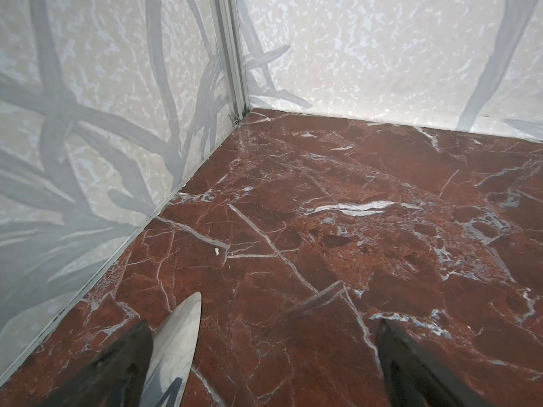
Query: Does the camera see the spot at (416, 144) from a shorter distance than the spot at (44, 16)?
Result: No
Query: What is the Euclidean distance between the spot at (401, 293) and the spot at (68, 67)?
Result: 14.4 in
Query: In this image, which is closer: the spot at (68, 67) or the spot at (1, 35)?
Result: The spot at (1, 35)
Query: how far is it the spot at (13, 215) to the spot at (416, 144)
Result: 18.4 in
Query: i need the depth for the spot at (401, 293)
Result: 7.7 in
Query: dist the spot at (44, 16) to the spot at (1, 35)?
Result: 1.5 in
